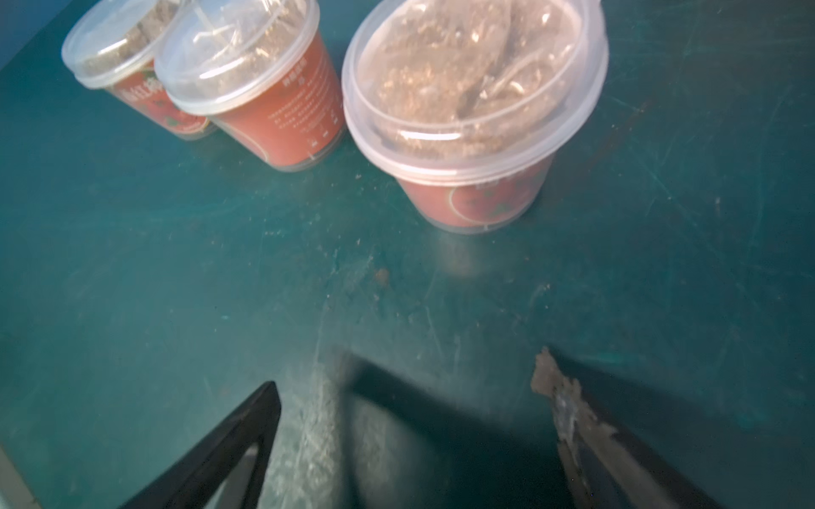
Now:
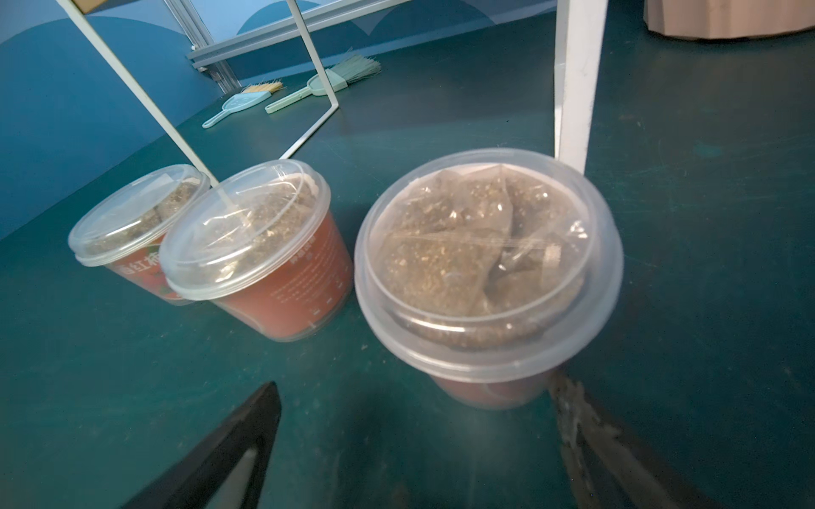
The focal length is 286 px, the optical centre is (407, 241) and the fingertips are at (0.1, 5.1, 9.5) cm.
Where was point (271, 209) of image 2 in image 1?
[258, 25]
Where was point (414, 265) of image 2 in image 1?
[400, 87]
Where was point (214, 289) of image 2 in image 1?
[213, 104]
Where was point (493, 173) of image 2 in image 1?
out of view
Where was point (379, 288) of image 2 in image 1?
[362, 107]
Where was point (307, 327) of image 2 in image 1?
[307, 158]
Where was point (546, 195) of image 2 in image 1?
[548, 17]
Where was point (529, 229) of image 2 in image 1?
[520, 56]
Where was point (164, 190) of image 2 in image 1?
[144, 6]
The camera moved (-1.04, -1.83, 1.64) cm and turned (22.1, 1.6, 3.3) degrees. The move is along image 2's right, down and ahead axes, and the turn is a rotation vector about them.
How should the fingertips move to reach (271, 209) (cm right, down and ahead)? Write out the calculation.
Same point in image 1: (258, 25)
Lens distortion: small, but non-square pixels can throw off triangulation
Depth by eye ≈ 13.5 cm
Right of the camera = (x - centre x) · depth / focal length = (271 - 407) · 13.5 / 286 = -6.4 cm
Down from the camera = (y - centre y) · depth / focal length = (209 - 241) · 13.5 / 286 = -1.5 cm
From the fingertips = (right, down, depth) - fingertips = (-6.4, -1.5, 13.5) - (0.1, 5.1, 9.5) = (-6.5, -6.6, 4.0) cm
Is that point where the fingertips would close? no
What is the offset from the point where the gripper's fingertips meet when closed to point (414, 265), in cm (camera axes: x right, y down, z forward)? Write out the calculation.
Same point in image 1: (400, 87)
Lens distortion: small, but non-square pixels can throw off triangulation
Depth by eye ≈ 9.2 cm
Right of the camera = (x - centre x) · depth / focal length = (414 - 407) · 9.2 / 286 = 0.2 cm
Down from the camera = (y - centre y) · depth / focal length = (265 - 241) · 9.2 / 286 = 0.8 cm
From the fingertips = (right, down, depth) - fingertips = (0.2, 0.8, 9.2) - (0.1, 5.1, 9.5) = (0.1, -4.3, -0.3) cm
Is that point where the fingertips would close? no
